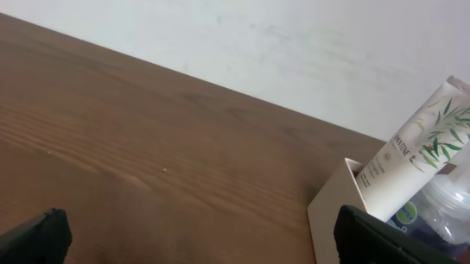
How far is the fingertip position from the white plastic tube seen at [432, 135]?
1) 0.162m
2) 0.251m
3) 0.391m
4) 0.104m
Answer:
2
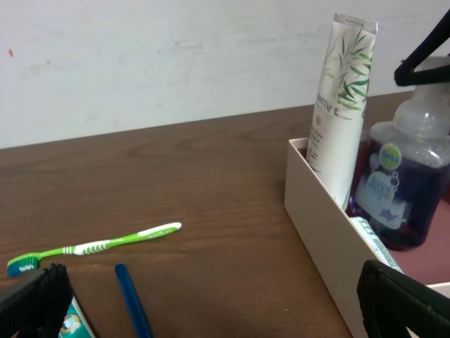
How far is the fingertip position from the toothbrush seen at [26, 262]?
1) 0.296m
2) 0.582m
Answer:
1
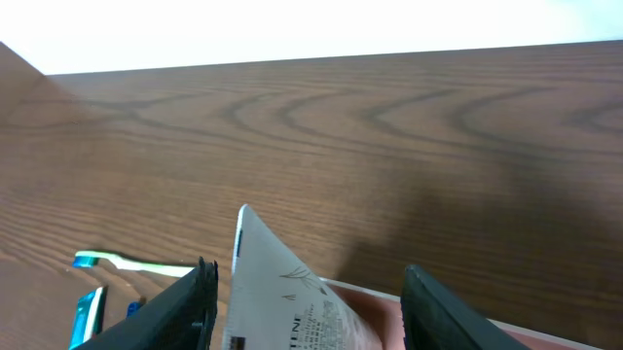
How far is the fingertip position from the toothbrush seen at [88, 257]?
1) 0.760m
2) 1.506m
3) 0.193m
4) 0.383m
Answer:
4
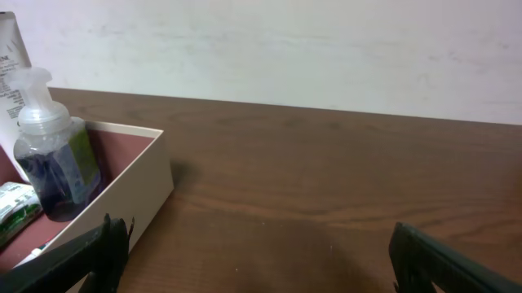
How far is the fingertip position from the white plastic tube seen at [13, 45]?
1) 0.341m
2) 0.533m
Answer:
1
